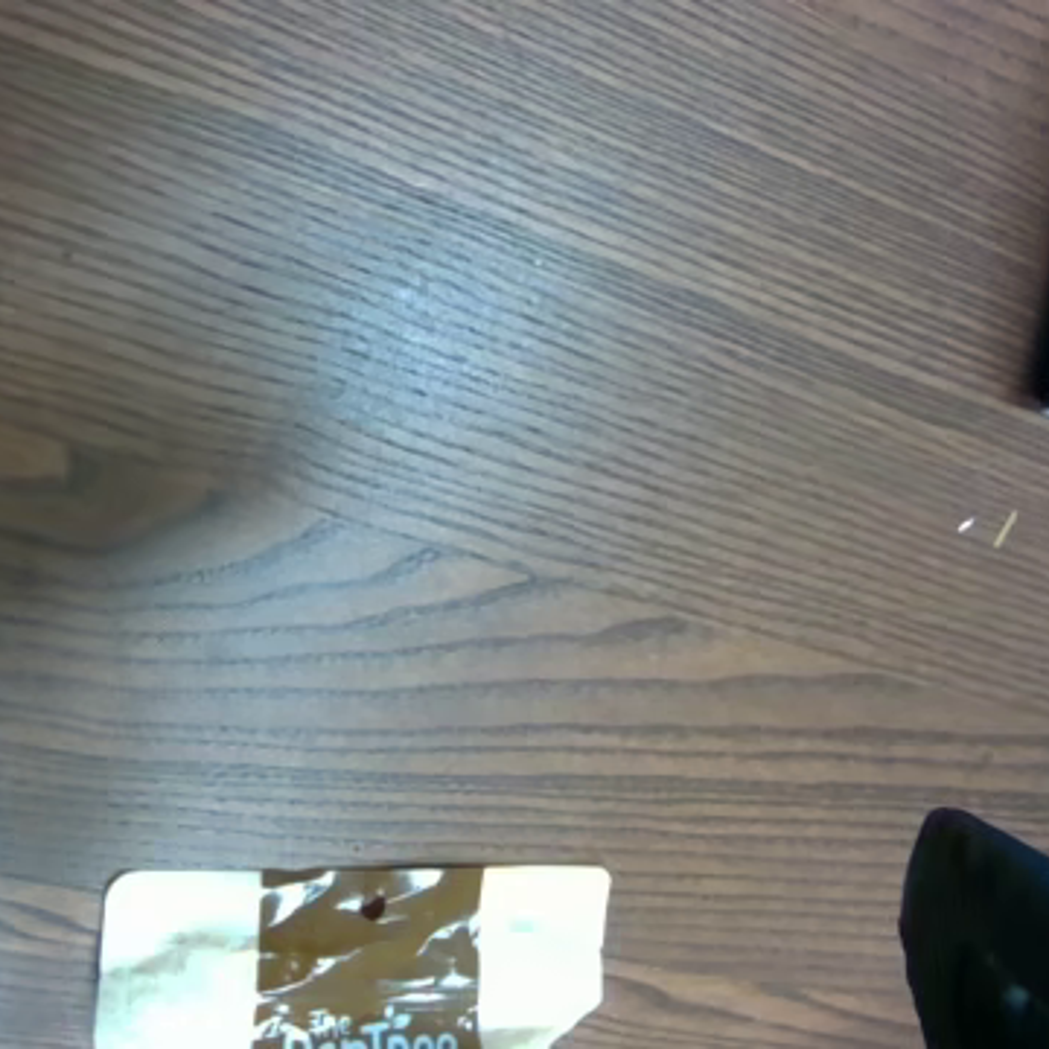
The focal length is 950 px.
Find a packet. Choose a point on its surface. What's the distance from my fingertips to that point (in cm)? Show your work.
Where the fingertips would meet: at (381, 861), depth ≈ 9.5 cm
Packet: at (359, 957), depth ≈ 29.5 cm
Ahead = object depth - fingertip depth = 29.5 - 9.5 = 20.0 cm
Right of the fingertips ≈ -0.9 cm
Down from the fingertips ≈ 10.1 cm
Total distance = √(ahead² + right² + down²) = √(20.0² + (-0.9)² + 10.1²) = 22.4 cm
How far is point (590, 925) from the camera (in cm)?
31.3
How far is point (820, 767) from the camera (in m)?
0.323
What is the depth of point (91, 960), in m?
0.274
